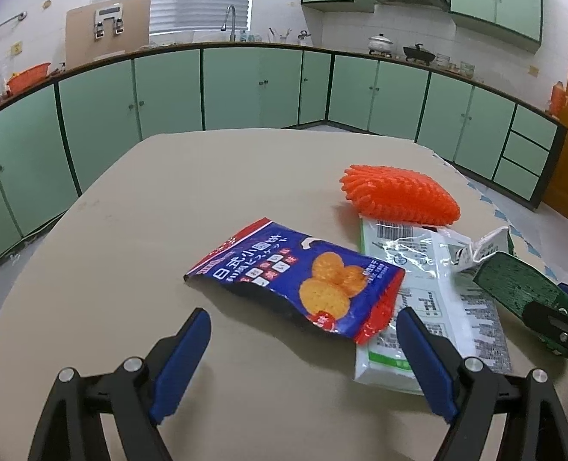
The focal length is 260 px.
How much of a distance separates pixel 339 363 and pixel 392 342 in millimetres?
32

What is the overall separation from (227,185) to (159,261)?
12.9 centimetres

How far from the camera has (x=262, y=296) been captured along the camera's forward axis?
0.17 meters

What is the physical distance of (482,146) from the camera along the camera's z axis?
1.53 meters

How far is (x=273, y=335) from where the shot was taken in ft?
0.48

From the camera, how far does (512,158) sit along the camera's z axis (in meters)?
1.36

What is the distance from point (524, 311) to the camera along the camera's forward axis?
122mm

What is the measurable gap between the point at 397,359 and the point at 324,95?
2586mm

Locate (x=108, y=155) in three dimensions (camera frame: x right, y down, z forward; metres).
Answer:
(-0.977, -0.422, 1.174)

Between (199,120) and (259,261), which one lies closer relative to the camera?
(259,261)

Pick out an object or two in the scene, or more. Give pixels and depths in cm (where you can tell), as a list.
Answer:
- orange foam net (401,196)
- blue snack bag (298,279): 15.3 cm
- tan table (153,228): 22.7 cm
- flat white-and-green packet (435,305): 14.9 cm

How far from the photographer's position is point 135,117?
3.922 feet

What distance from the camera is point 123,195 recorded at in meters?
0.28

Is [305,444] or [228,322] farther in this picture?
[228,322]

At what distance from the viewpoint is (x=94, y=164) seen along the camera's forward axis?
1131 millimetres

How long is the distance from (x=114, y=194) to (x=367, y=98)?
2.32 metres

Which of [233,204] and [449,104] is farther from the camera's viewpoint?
[449,104]

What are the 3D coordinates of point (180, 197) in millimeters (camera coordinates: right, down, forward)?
(-114, -36, 272)
